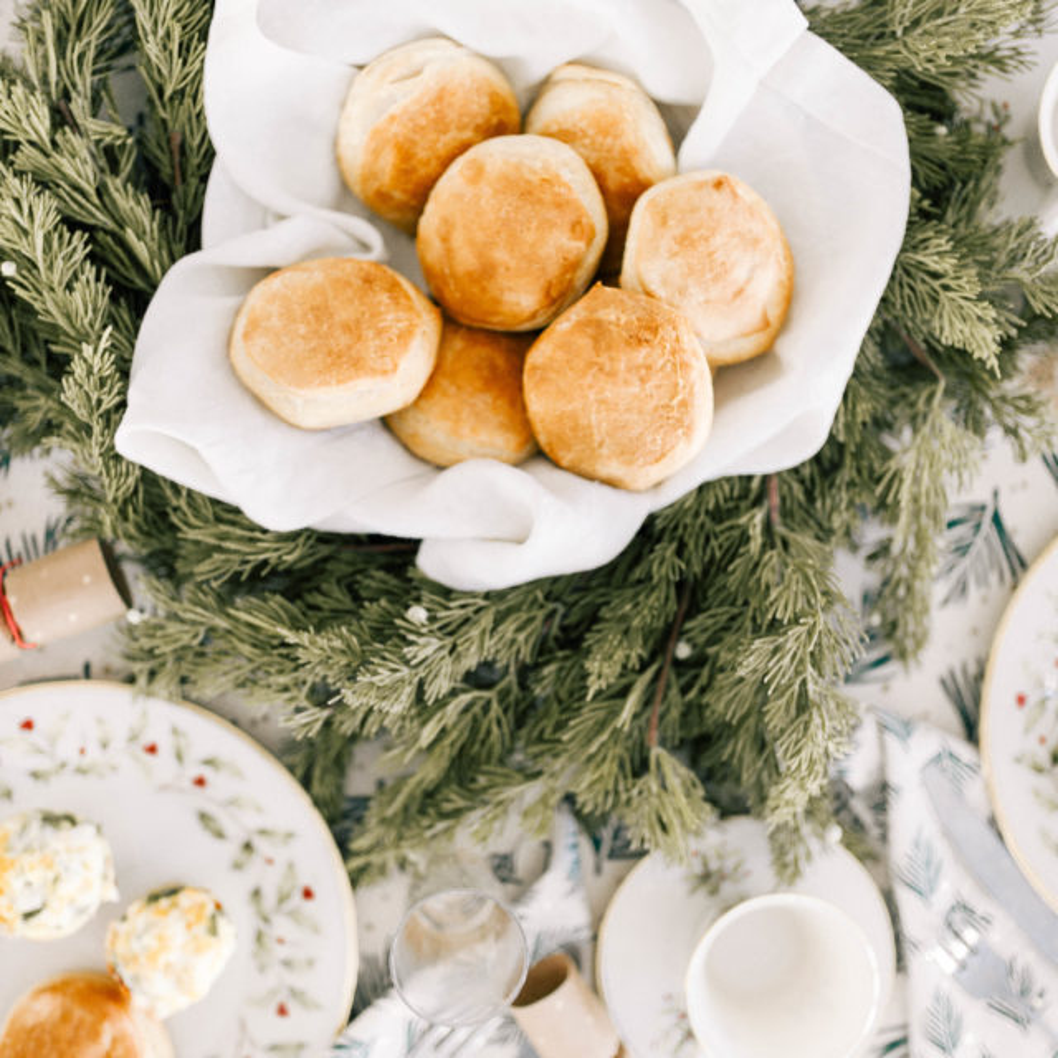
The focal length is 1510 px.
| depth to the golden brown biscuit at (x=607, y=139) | 56 centimeters |
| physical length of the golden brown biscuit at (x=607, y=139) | 8 centimeters |
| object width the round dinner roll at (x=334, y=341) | 8 centimeters |
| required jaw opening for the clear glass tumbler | 6 centimeters |
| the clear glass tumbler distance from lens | 65 centimeters |
